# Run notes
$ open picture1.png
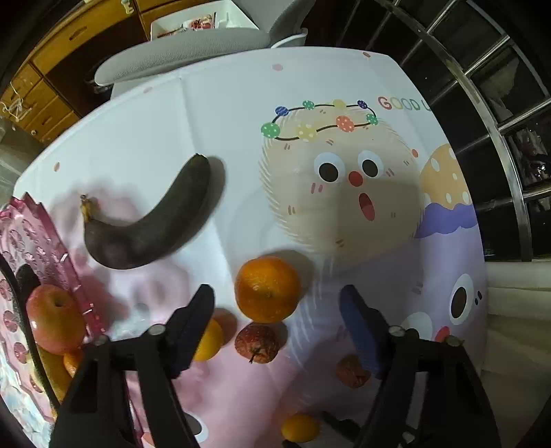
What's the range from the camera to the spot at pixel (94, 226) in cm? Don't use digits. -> thirteen centimetres
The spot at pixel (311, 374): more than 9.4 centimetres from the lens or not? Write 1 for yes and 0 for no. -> 1
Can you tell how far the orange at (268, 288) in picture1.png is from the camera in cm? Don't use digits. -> thirteen centimetres
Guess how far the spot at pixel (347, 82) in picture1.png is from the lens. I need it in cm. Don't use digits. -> nineteen centimetres
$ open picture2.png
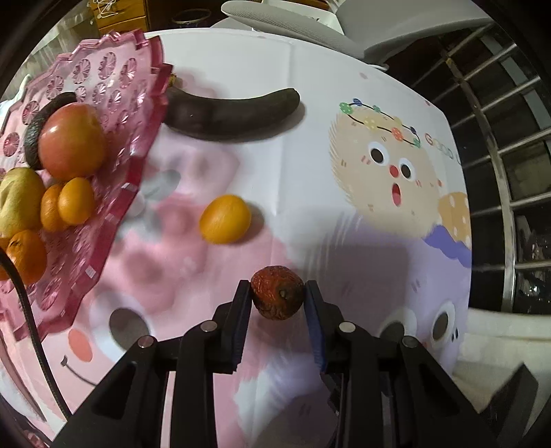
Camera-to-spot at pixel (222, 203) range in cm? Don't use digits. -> thirteen centimetres
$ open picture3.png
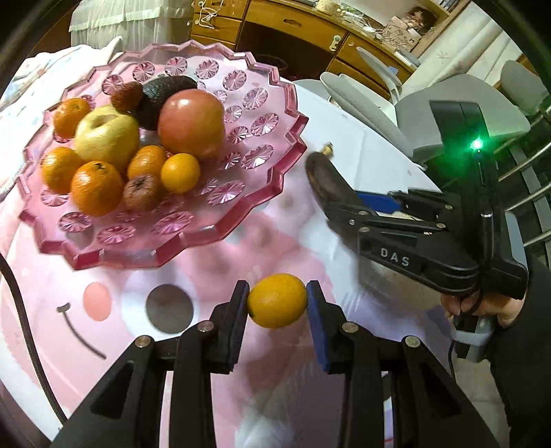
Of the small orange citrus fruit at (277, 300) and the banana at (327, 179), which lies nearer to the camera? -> the small orange citrus fruit
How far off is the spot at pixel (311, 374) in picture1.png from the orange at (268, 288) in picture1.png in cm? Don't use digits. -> ten centimetres
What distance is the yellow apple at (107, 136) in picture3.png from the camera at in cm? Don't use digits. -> eleven centimetres
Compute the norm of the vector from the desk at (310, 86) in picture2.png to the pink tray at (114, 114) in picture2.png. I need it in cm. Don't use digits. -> twenty centimetres
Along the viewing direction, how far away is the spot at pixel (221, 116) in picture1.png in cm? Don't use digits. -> seventeen centimetres
